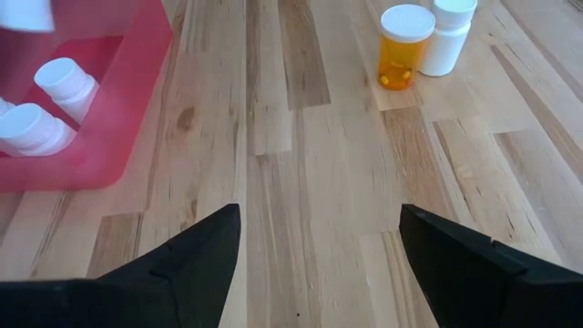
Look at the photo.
- Project the fingertip-to-red basket @ (x=112, y=35) vector onto the approach axis: how long is it in m?
- 0.339 m along the approach axis.
- Sideways distance, fingertips to the white cap @ (x=407, y=19) in m?
- Maybe 0.086 m to the right.
- Say the move that gets the fingers lined up with the white pill bottle @ (x=435, y=64). Give it in m.
- Translate 0.128 m to the right and 0.047 m up.
- left or right to line up w/ the red basket @ (x=112, y=35)?
- Easy: left.
- Determine if the end effector, advanced 0.5 m along its pointing direction, would still be short of the white pill bottle @ (x=435, y=64). Write 1 for yes and 0 for no.
- 0
- Would the gripper still be short of the white cap @ (x=407, y=19) after advancing 0.08 m in the direction it points? Write 1 for yes and 0 for no.
- 1
